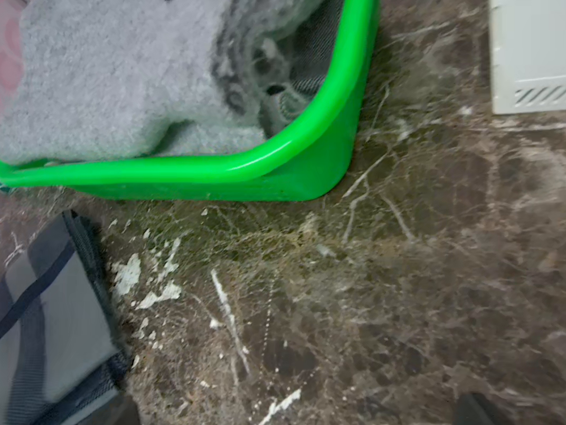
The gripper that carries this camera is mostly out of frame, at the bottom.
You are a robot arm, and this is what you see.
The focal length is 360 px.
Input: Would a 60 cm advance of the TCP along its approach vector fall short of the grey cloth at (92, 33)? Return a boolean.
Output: false
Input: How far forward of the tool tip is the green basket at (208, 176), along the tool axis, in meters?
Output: 0.119 m
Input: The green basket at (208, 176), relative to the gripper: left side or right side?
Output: left
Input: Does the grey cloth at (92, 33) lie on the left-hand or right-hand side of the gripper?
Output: left
